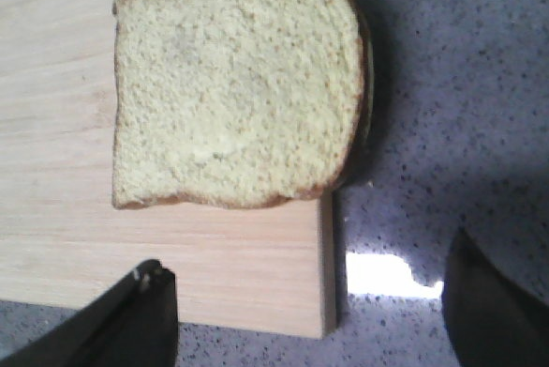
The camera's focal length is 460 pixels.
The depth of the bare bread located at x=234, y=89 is 0.222m.
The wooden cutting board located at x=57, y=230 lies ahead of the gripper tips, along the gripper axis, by 0.163m.
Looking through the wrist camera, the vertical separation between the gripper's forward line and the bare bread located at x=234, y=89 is 0.026m up.
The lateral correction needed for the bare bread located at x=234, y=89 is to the left.
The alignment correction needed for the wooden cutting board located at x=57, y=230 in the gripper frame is 0.156m left and 0.073m down.
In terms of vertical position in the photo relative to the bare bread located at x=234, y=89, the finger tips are further down.
